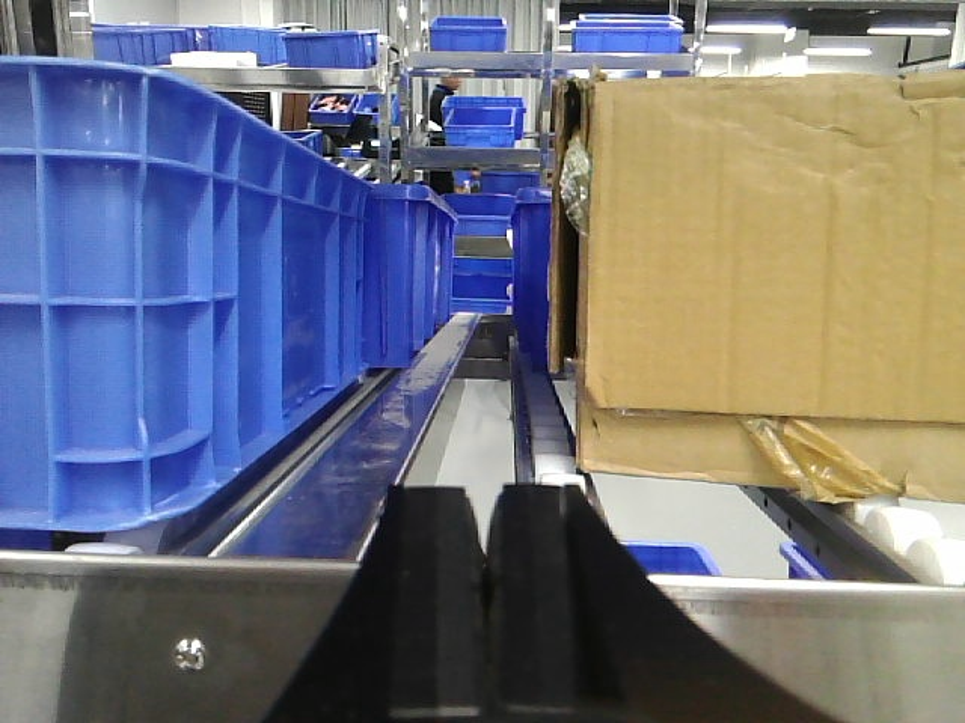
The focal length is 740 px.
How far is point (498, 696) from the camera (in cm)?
7.1
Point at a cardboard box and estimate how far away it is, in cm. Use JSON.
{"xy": [765, 267], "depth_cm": 33.9}
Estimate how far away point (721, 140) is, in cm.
33.7
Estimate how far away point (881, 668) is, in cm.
22.2
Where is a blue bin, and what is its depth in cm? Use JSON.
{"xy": [183, 264], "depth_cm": 27.7}
